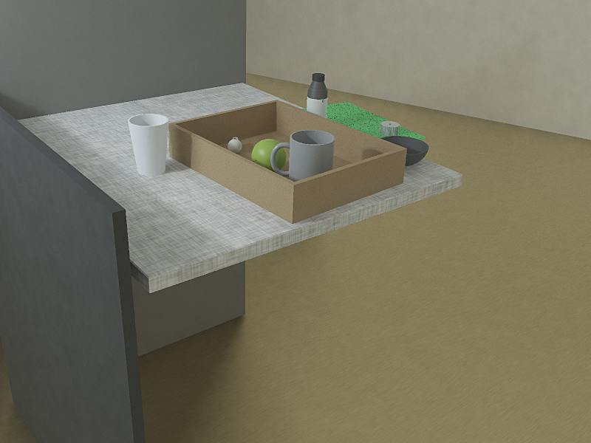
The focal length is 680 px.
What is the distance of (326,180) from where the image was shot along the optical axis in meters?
1.214

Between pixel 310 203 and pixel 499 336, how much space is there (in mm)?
1370

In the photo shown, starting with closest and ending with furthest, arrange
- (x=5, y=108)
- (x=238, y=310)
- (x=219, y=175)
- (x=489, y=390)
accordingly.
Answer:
(x=219, y=175) < (x=5, y=108) < (x=489, y=390) < (x=238, y=310)

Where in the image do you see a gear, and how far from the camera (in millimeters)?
(389, 128), 1622 millimeters

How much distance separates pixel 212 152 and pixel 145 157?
136mm

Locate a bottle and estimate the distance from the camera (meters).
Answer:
[318, 95], 1.602 meters

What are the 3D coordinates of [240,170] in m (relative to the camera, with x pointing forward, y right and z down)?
(1.269, -0.103, -0.096)

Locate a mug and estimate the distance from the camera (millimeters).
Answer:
[306, 154], 1266 millimeters

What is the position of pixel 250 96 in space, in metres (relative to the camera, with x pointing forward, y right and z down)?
(1.882, -0.124, -0.348)

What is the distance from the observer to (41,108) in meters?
1.660

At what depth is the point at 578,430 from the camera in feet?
6.329

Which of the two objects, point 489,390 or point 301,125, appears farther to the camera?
point 489,390

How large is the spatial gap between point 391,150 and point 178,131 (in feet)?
1.438

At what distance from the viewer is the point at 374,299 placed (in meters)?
2.498

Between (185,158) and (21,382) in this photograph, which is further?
(21,382)

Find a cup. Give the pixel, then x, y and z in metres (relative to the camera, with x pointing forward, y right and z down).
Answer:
[149,142], at (1.324, -0.285, -0.154)

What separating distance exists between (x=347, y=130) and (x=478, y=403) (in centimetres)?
103.1

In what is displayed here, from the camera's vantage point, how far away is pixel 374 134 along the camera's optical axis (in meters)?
1.637

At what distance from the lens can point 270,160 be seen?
1.341m

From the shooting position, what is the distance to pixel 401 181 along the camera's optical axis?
1370 mm

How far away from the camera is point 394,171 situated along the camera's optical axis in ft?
4.398
